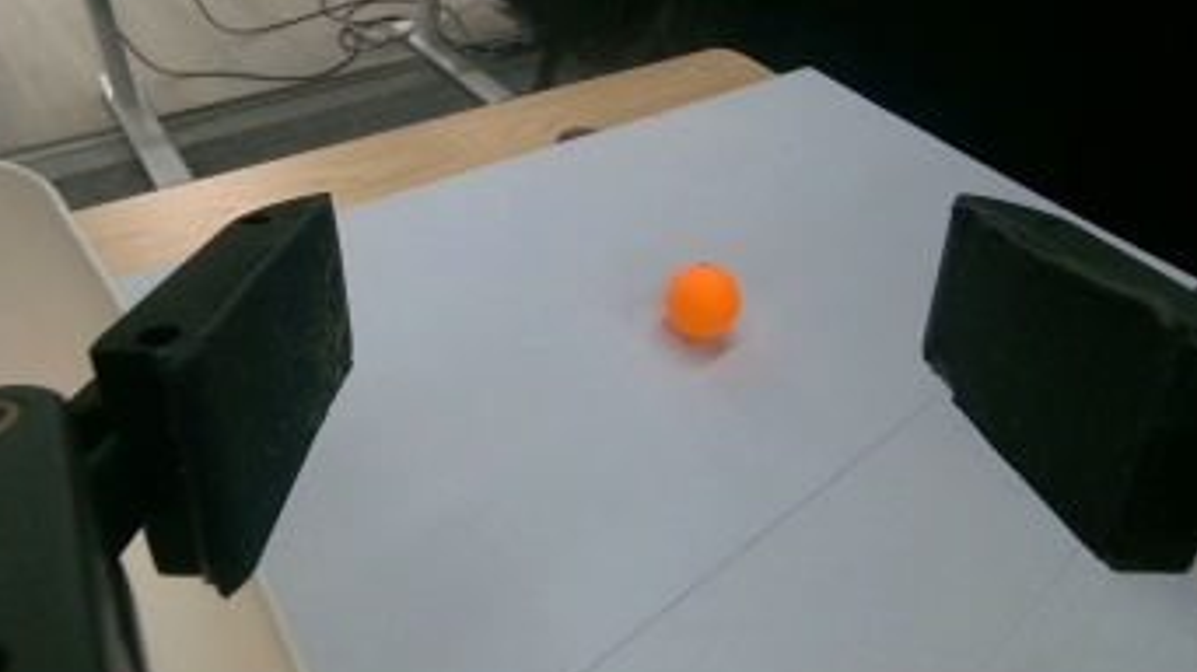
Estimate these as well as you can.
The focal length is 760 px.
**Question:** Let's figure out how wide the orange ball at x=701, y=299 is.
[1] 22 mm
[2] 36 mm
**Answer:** 2

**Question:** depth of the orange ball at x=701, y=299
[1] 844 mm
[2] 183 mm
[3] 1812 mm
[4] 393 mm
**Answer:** 4

